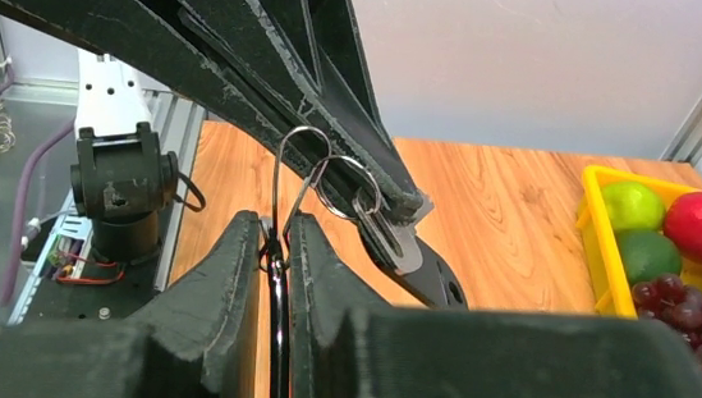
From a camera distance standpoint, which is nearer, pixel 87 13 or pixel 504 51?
pixel 87 13

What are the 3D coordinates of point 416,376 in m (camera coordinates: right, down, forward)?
(0.004, 0.011, 0.035)

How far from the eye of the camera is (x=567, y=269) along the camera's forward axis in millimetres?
644

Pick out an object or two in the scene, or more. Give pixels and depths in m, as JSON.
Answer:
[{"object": "key", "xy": [391, 238], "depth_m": 0.141}]

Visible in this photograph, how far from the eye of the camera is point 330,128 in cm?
13.5

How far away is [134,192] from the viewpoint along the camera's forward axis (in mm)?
435

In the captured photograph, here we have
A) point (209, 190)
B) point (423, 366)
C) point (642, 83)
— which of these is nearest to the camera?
point (423, 366)

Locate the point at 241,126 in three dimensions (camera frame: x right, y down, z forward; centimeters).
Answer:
(-2.8, -1.9, 13.8)

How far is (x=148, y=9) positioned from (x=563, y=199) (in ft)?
2.280

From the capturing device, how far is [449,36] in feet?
2.445

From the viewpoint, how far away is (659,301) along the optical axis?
520 mm

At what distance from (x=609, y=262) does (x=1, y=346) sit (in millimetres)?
607

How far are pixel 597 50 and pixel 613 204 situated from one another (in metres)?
0.243

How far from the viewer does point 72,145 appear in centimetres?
63.9

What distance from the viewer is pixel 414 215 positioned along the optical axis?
151 millimetres

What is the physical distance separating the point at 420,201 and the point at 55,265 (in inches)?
18.83

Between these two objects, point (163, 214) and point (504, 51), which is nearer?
point (163, 214)

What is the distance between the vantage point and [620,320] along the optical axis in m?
0.038
